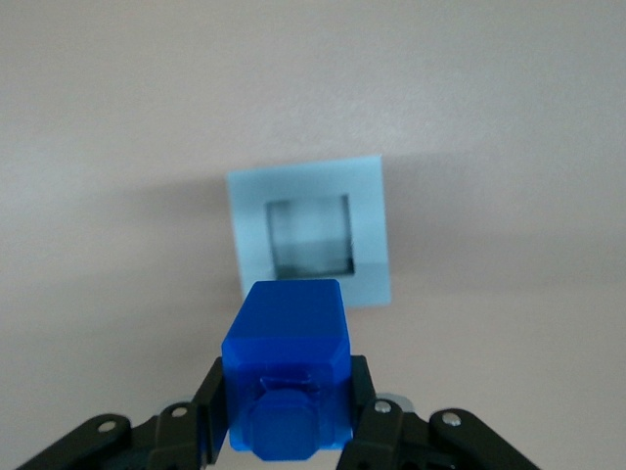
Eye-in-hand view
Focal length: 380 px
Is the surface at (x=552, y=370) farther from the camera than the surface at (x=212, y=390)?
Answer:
yes
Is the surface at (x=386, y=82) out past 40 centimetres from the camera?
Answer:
no
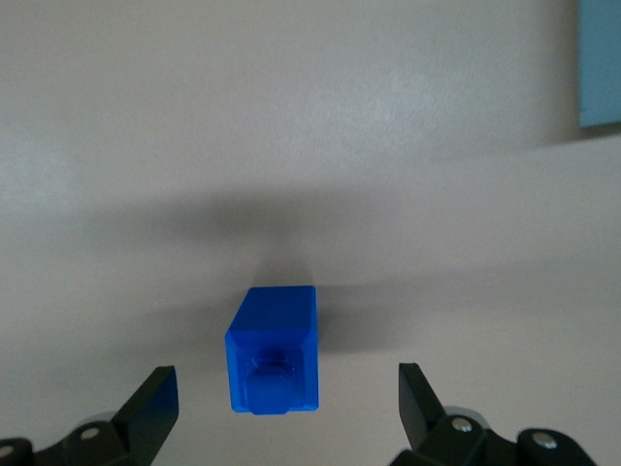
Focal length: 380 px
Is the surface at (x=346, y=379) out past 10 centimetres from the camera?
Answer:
yes
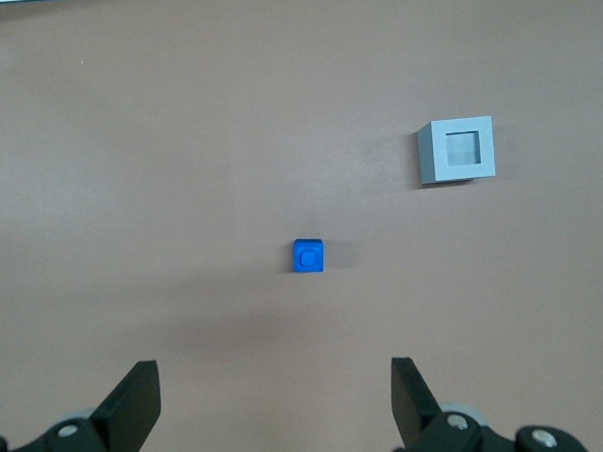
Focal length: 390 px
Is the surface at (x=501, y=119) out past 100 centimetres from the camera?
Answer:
no
